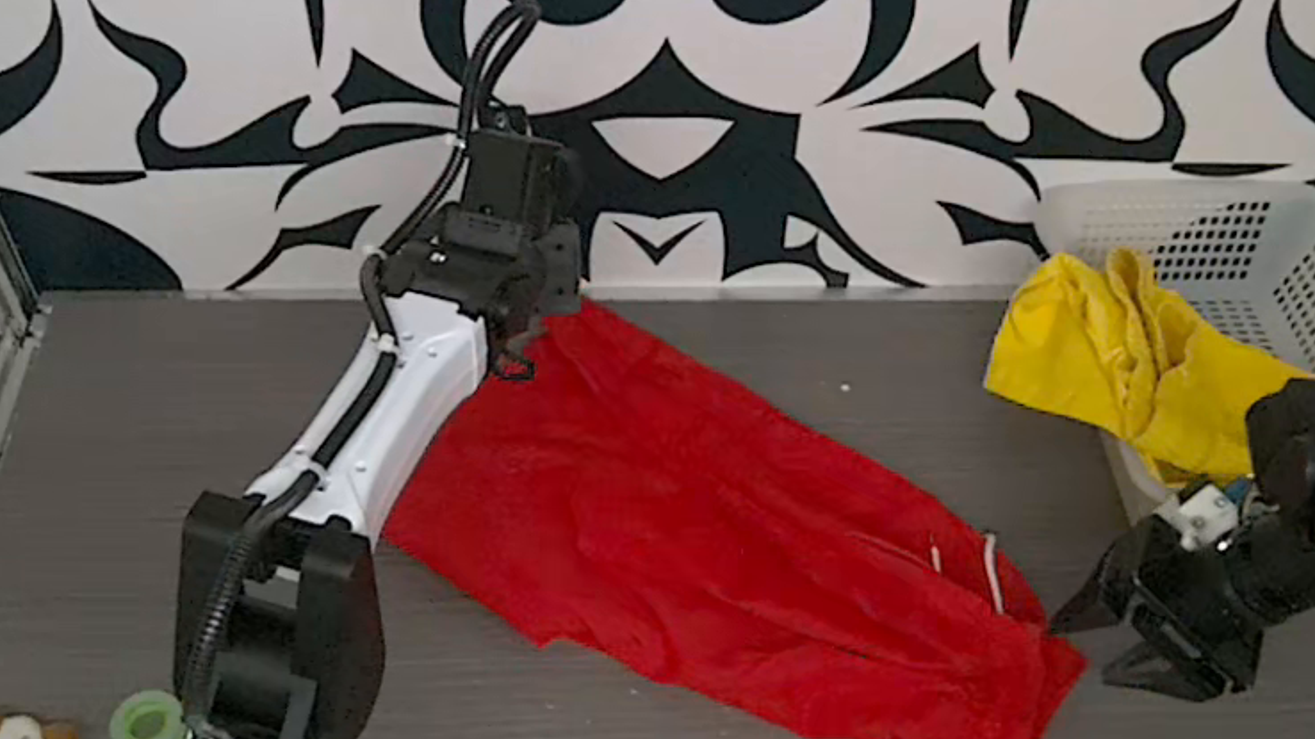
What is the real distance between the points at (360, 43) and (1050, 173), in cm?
61.1
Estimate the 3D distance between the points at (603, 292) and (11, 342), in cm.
56.3
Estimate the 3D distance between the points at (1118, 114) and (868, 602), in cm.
50.0
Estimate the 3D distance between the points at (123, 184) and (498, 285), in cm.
54.5
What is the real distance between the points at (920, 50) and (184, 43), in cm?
59.8
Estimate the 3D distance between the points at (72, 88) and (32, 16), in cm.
7.3
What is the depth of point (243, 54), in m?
1.09
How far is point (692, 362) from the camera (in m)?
1.20
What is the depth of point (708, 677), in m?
0.97
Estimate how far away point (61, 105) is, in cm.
112.3
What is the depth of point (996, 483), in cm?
110.3
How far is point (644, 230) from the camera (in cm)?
124.3
